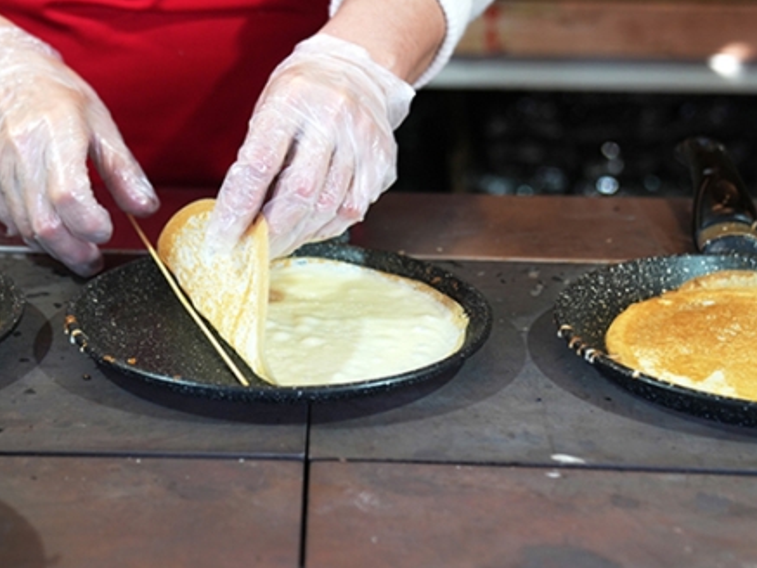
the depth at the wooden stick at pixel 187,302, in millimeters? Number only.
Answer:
1094
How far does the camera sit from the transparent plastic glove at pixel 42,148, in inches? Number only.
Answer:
43.0
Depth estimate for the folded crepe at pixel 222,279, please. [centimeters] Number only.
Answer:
105.6
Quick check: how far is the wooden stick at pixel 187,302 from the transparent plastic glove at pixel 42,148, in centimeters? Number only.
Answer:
11.5
